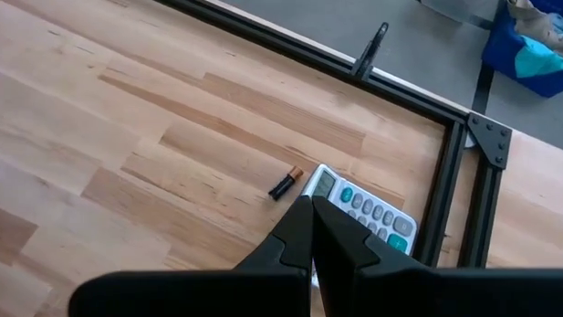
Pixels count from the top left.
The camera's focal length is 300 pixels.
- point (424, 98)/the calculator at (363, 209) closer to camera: The calculator at (363, 209).
